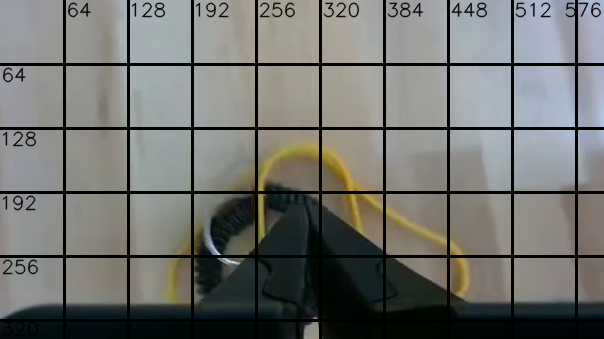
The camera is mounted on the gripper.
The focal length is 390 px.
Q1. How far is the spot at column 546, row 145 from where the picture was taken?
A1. approx. 7.1 inches

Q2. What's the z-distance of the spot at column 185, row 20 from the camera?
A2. approx. 6.3 inches

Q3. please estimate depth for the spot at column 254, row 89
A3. approx. 6.4 inches

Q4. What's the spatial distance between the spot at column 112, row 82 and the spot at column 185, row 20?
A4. approx. 1.6 inches

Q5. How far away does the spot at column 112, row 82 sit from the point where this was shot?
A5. approx. 6.1 inches

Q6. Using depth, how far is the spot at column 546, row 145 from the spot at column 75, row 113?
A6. approx. 8.0 inches

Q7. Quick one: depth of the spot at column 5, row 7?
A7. approx. 5.9 inches

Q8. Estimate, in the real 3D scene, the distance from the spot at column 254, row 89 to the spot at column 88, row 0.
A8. approx. 3.1 inches

